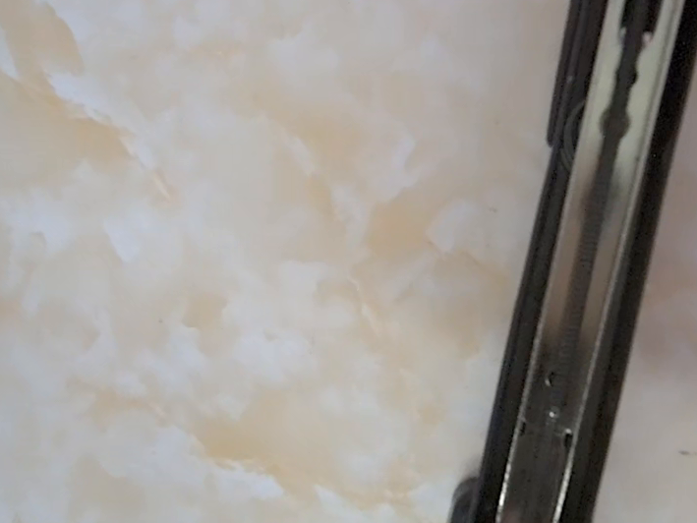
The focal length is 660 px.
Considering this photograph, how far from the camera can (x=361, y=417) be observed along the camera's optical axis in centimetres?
15.8

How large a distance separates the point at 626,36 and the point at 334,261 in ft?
0.258

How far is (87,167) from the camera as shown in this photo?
17.8cm

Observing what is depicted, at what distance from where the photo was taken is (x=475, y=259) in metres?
0.149

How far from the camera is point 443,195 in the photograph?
0.151m

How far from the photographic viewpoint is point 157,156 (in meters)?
0.172

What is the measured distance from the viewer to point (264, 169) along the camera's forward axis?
16.4 centimetres

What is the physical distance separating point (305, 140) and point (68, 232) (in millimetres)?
64

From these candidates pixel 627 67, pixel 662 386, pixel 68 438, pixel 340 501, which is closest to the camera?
pixel 627 67

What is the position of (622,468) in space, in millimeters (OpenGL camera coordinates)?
(63, -44, -139)

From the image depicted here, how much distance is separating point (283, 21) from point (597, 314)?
0.096 metres

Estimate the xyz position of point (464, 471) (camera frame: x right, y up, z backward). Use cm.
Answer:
(2.8, -4.7, -15.0)

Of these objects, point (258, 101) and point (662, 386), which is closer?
point (662, 386)

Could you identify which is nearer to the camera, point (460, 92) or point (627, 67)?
point (627, 67)

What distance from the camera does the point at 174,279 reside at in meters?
0.171

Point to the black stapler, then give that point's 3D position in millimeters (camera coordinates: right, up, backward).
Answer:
(614, 139), at (50, 21, -117)

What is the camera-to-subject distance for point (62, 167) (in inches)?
7.07
